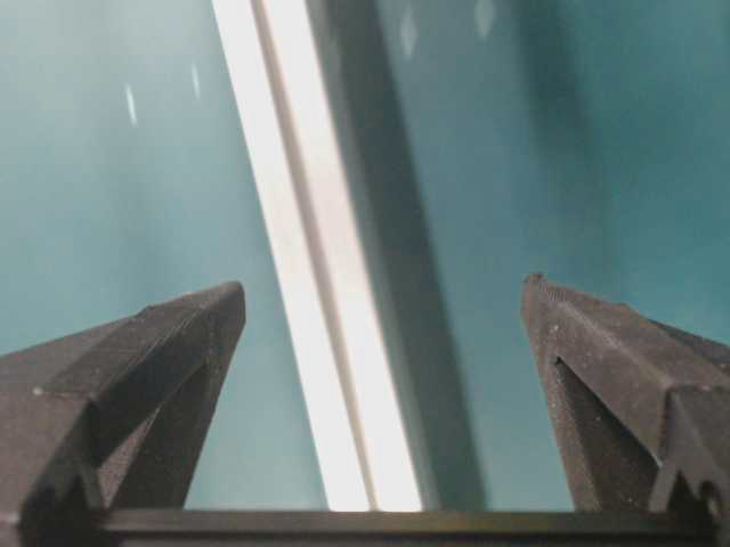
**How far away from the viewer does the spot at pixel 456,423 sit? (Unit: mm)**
roughly 307mm

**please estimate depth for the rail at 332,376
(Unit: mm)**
roughly 269mm

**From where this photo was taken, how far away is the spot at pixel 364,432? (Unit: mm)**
roughly 270mm

